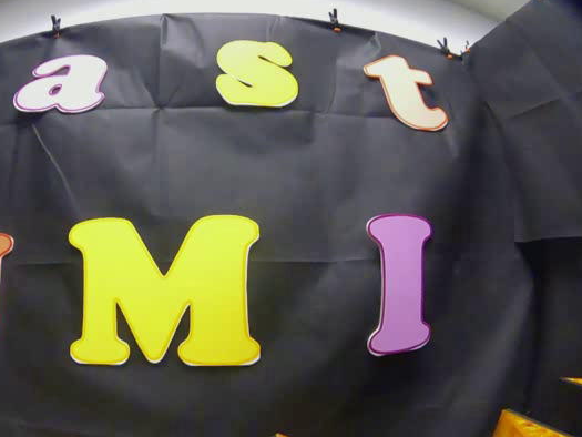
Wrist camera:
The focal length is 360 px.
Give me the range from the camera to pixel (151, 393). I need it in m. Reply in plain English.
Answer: The distance from the camera to pixel (151, 393) is 0.468 m.
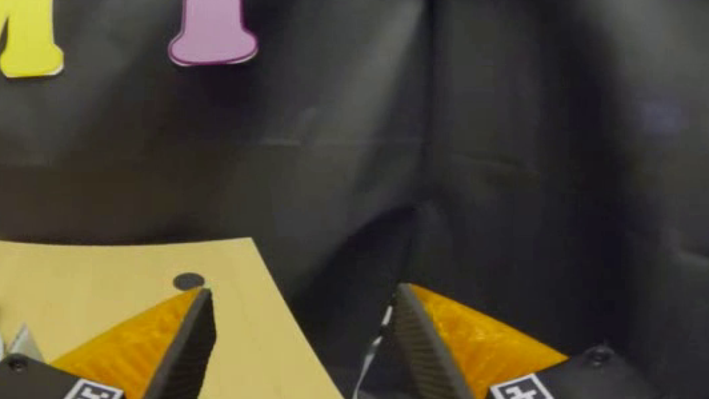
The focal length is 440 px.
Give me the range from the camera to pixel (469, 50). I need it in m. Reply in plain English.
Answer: The distance from the camera to pixel (469, 50) is 0.746 m.
